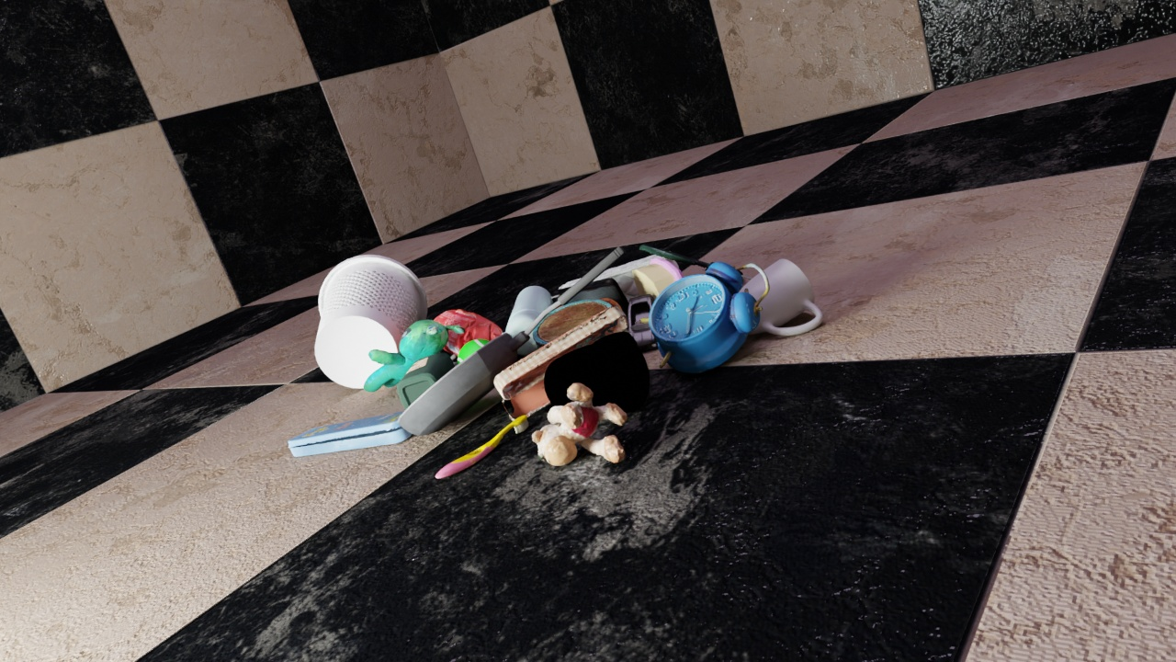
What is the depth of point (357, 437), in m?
1.14
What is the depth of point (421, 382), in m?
1.18
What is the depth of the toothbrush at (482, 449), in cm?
96.7
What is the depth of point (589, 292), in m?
1.23
